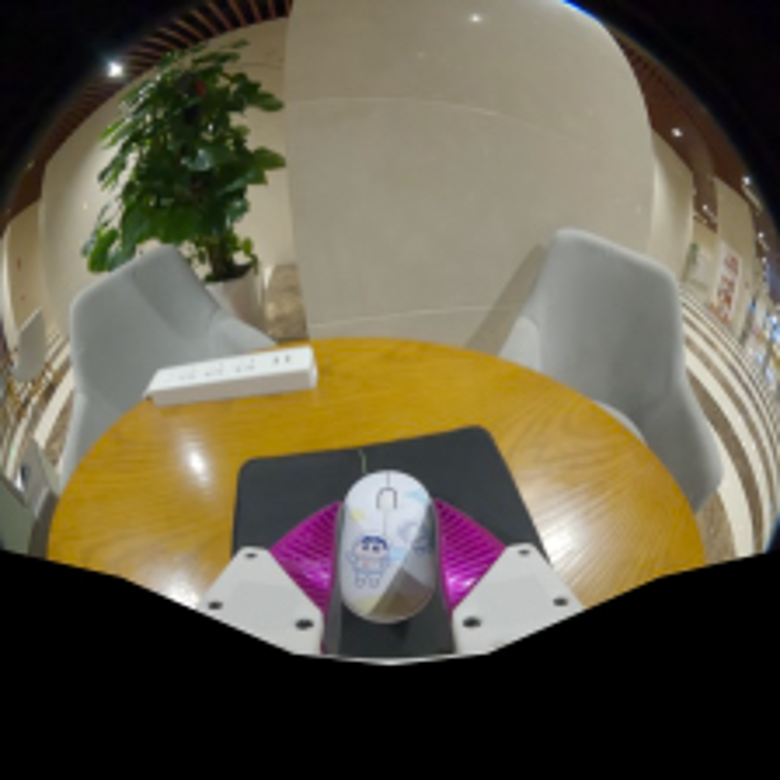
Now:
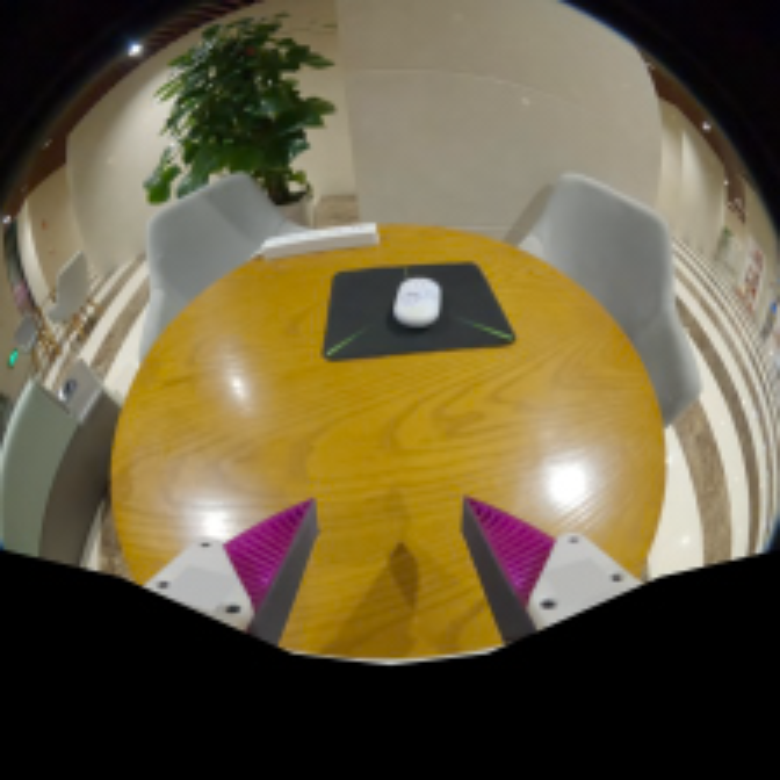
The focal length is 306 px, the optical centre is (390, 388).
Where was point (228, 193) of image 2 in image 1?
[152, 272]
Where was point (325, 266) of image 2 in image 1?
[233, 437]
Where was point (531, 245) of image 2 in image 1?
[523, 334]
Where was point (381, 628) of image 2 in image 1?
out of view
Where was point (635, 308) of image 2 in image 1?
[643, 389]
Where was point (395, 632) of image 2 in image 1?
out of view
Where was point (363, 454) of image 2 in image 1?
out of view
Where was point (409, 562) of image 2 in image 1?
out of view
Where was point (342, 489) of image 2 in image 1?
out of view
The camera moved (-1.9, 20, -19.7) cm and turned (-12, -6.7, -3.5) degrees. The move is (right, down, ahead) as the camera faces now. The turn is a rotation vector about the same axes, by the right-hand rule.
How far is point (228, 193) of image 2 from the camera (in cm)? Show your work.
Match in image 1: (152, 272)
Lens distortion: too large to triangulate
Depth by eye ≈ 86.4 cm
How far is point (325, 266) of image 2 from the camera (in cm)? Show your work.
Match in image 1: (233, 437)
Lens distortion: too large to triangulate
Depth by eye ≈ 51.1 cm
